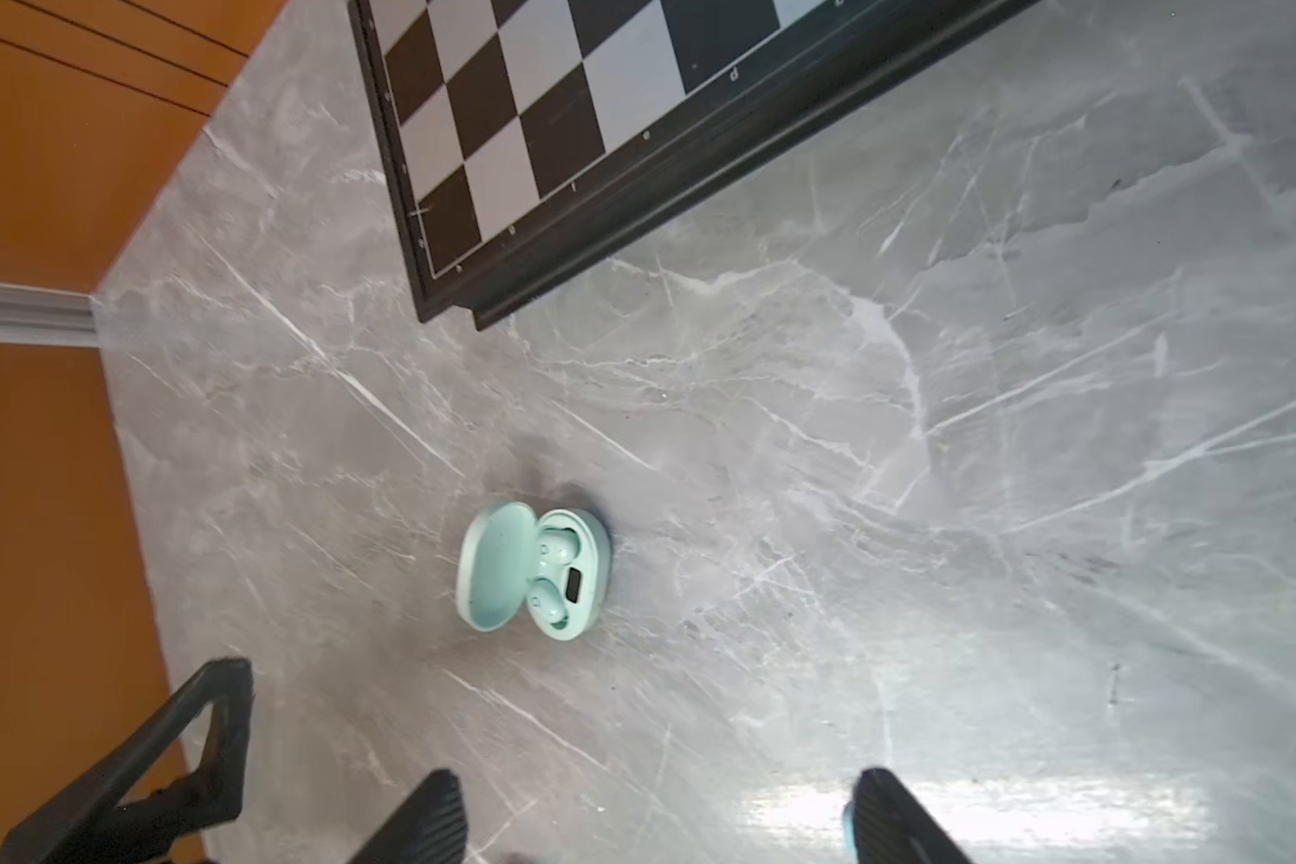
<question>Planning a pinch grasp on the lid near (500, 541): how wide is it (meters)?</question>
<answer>0.03 m</answer>
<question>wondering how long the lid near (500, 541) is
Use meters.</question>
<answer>0.06 m</answer>
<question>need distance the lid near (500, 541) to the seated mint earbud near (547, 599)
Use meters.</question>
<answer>0.03 m</answer>
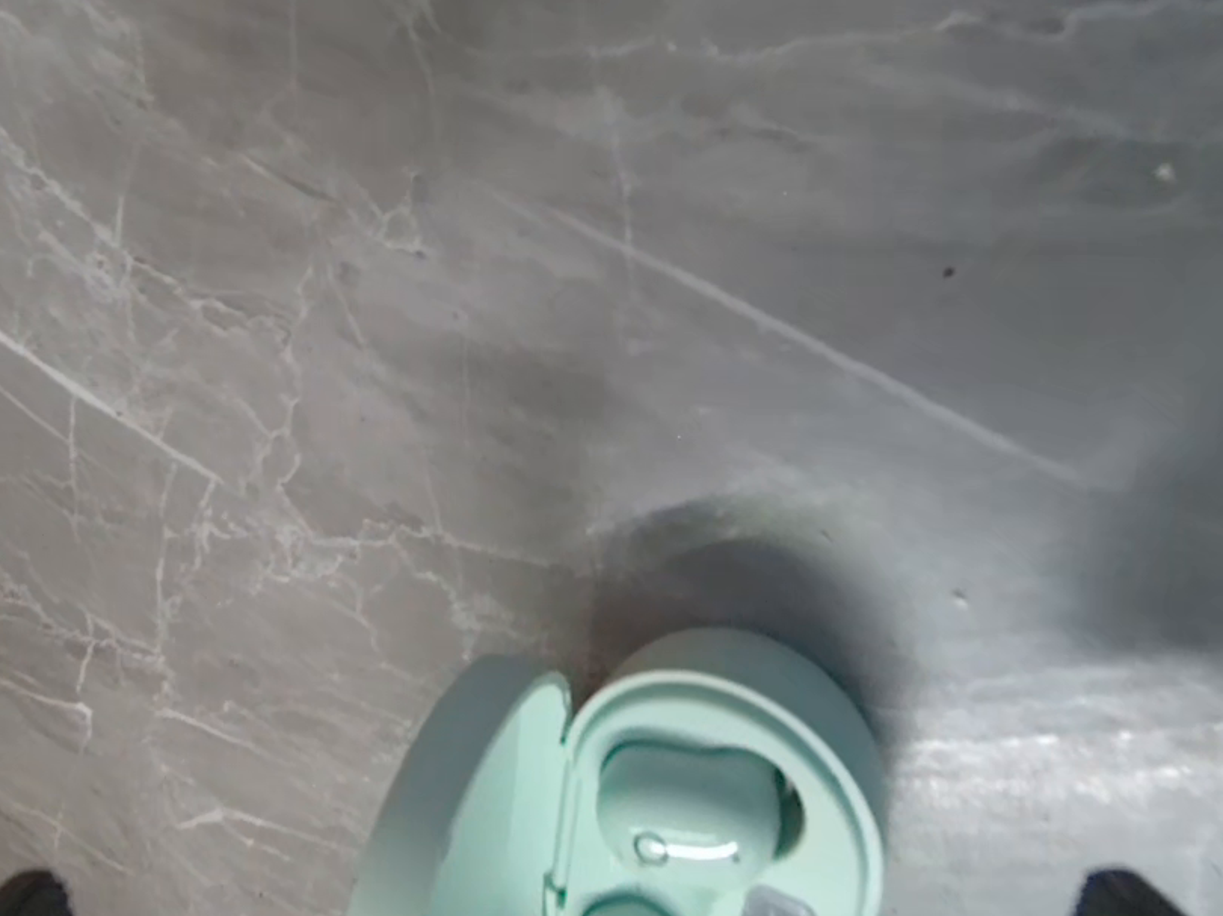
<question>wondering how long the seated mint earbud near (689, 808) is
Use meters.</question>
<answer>0.02 m</answer>
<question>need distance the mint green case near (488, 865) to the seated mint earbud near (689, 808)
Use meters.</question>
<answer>0.02 m</answer>
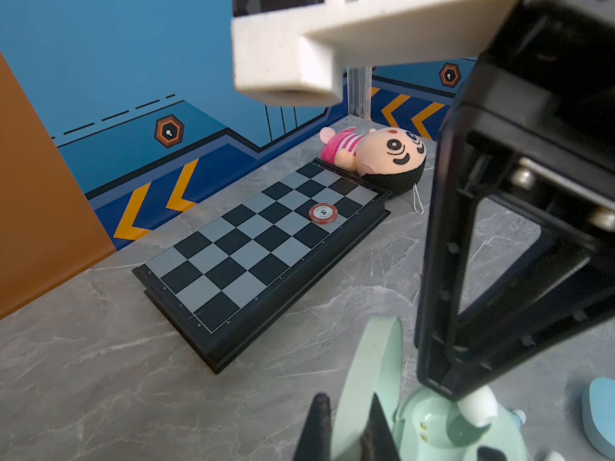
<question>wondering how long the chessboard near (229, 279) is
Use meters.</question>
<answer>0.31 m</answer>
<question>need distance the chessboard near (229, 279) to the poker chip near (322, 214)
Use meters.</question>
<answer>0.15 m</answer>
